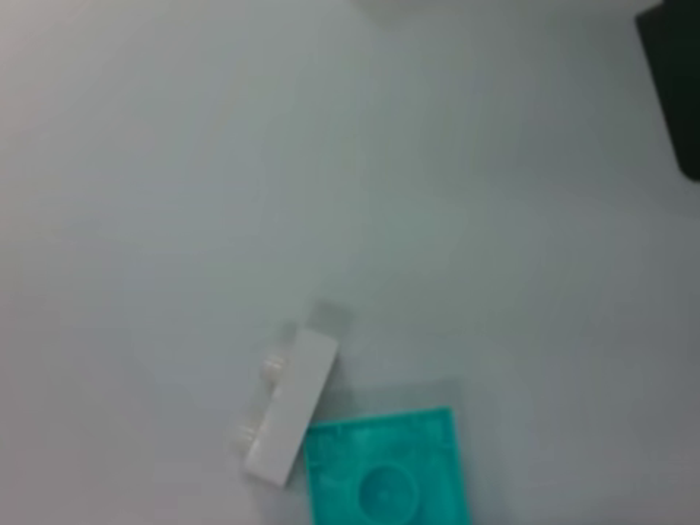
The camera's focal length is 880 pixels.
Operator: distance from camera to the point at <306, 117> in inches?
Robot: 8.2 in
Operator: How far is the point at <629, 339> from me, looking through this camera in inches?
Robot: 7.9 in
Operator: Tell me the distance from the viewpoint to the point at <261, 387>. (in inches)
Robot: 7.6 in
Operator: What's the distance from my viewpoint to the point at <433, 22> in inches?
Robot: 8.6 in
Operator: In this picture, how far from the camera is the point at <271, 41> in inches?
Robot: 8.4 in
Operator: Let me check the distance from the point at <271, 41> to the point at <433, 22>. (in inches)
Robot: 1.6 in
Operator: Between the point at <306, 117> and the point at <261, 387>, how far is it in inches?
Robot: 2.5 in
